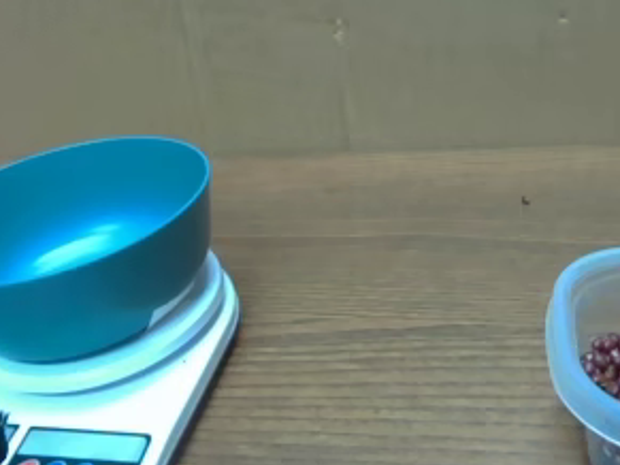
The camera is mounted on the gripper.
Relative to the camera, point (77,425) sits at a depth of 13.8 inches.
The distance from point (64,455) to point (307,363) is 5.2 inches.
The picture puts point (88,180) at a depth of 18.2 inches.
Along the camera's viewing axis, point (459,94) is 23.4 inches out.
